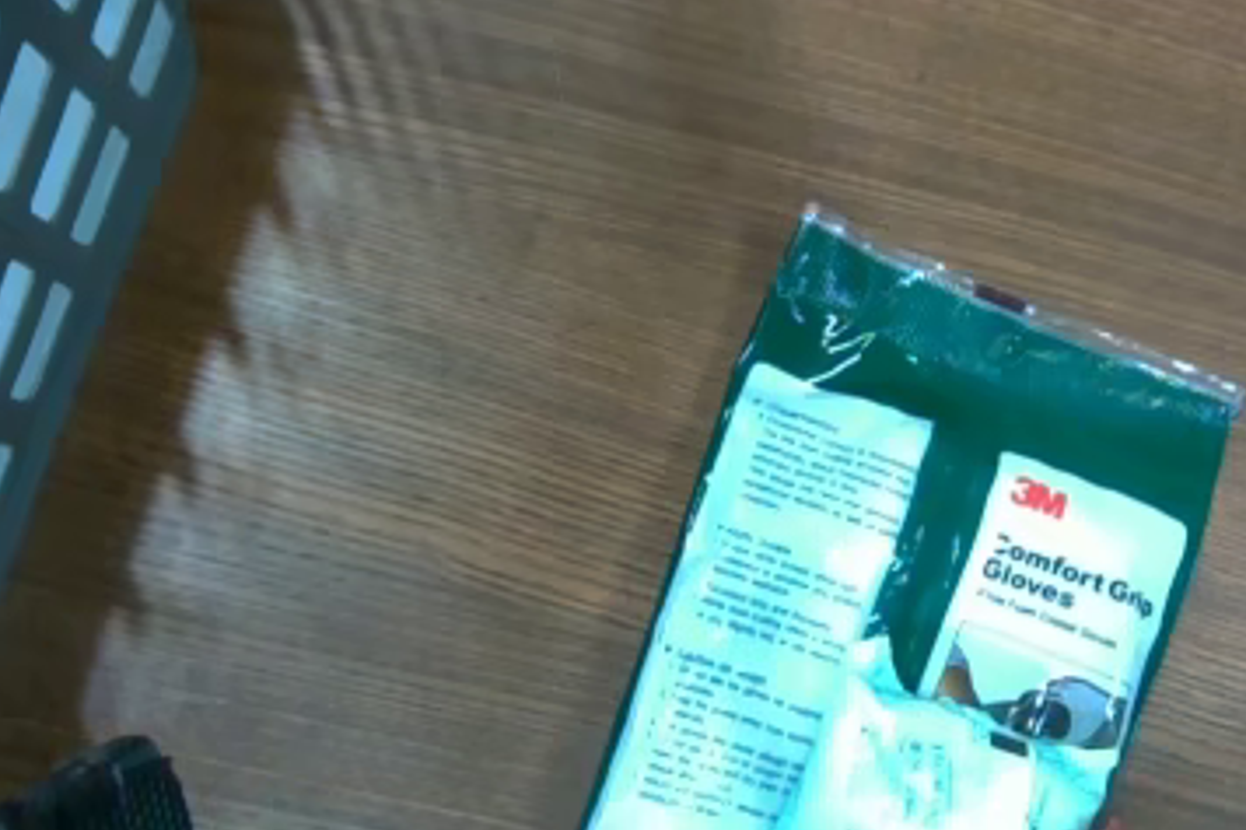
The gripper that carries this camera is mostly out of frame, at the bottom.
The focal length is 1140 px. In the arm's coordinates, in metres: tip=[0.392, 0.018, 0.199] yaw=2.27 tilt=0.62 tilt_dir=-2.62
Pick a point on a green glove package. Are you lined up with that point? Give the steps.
Green glove package: at (943, 530)
Going straight down, the gripper lands at: (680, 644)
Offset right in the image ≈ 0.068 m
Offset up in the image ≈ 0.030 m
Image right, in the arm's axes = (cos(yaw), sin(yaw)) = (cos(2.27), sin(2.27)) = (-0.644, 0.765)
Image up, in the arm's axes = (-sin(yaw), cos(yaw)) = (-0.765, -0.644)
Move = offset right * image right + offset up * image up = 0.068 * (-0.644, 0.765) + 0.030 * (-0.765, -0.644) = (-0.067, 0.033) m
Target = tip + move = (0.392, 0.018) + (-0.067, 0.033) = (0.325, 0.051) m
Distance to move = sqrt((-0.067)^2 + 0.033^2) = 0.075 m
Lined up (within 0.02 m)? 0.075 >= 0.02, so no
